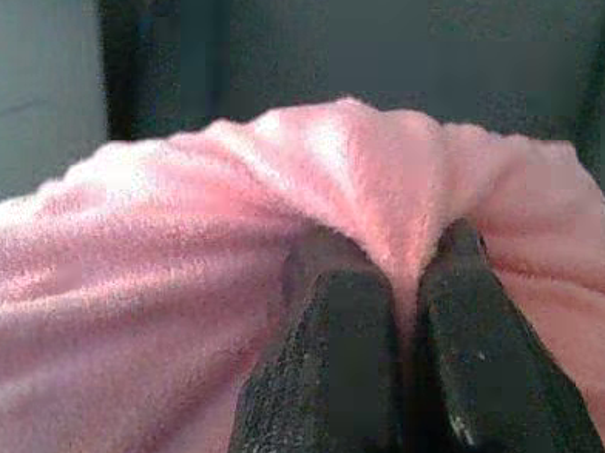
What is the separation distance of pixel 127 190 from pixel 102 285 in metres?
0.02

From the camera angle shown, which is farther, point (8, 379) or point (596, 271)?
point (596, 271)

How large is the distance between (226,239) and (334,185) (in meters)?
0.02

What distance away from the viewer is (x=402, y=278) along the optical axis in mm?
79

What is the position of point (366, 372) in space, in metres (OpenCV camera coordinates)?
(0.006, 0.014, 0.061)

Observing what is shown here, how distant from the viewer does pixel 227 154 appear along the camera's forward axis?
11.5 cm

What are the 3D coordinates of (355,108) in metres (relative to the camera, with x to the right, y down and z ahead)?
(0.010, -0.021, 0.110)

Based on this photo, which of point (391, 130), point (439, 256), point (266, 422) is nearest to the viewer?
point (266, 422)

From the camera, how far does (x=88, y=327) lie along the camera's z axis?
99mm

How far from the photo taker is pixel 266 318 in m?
0.10

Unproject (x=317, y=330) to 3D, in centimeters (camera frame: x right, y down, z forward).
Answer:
(0.2, 1.1, 6.6)

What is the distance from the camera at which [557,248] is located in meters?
0.12

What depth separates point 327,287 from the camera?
0.07 meters

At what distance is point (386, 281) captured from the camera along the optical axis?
0.08 metres

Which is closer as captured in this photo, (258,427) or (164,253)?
(258,427)

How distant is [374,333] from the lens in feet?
0.21

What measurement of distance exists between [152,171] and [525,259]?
0.07 meters

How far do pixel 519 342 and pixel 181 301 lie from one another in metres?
0.06

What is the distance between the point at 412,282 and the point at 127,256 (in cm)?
5.2

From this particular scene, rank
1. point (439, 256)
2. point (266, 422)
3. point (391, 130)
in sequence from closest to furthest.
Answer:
point (266, 422)
point (439, 256)
point (391, 130)

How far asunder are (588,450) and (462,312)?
1.8 centimetres

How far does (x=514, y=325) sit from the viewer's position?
66 millimetres

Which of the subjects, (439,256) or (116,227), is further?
(116,227)
